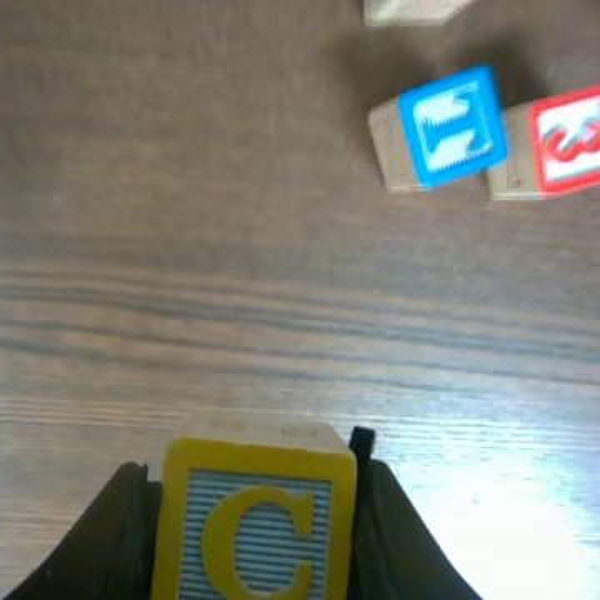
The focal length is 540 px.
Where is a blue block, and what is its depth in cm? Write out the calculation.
Pixel: (450, 110)
Endpoints: (407, 141), (501, 114)
Span in the image = √((501 − 407)² + (141 − 114)²) = 98 px
True span ≈ 3.1 cm
Depth = focal length × true span ÷ span in the image = 540 × 3.1 ÷ 98 = 17.1 cm
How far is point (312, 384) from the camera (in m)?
0.215
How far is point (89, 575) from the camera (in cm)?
6.0
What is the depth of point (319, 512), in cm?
7.6
